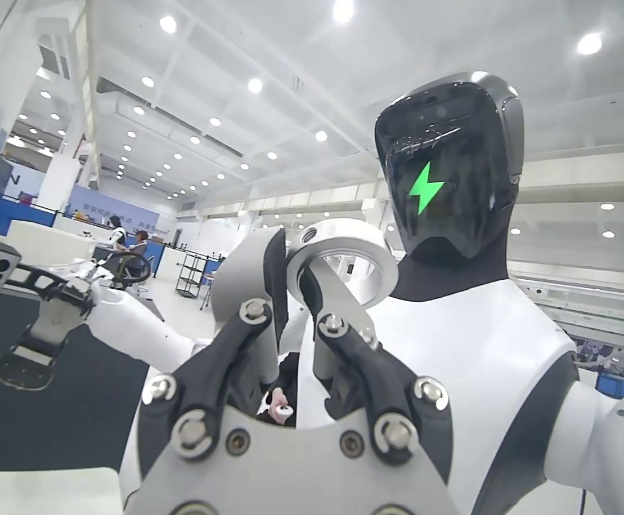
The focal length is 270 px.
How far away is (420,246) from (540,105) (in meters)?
4.077

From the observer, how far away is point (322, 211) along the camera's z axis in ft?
22.460

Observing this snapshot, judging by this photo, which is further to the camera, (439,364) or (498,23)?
(498,23)

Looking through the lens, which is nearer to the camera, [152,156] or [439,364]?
[439,364]

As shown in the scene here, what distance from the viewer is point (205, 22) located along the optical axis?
321.2 cm

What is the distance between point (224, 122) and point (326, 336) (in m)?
5.869

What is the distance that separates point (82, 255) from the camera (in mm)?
986

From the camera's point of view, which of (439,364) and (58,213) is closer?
(439,364)

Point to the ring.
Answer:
[350, 258]

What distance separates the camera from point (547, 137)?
11.090 feet

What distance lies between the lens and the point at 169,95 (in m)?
4.754

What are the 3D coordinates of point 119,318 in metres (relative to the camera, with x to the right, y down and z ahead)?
(-0.350, 0.112, 0.459)

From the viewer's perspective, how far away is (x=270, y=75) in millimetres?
3663

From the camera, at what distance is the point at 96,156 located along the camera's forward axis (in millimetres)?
6392

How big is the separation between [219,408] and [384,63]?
4.072 meters

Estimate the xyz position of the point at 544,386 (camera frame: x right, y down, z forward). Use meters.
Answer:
(0.195, 0.108, 0.223)

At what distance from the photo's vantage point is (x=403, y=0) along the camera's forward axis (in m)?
2.524

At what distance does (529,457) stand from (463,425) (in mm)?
66
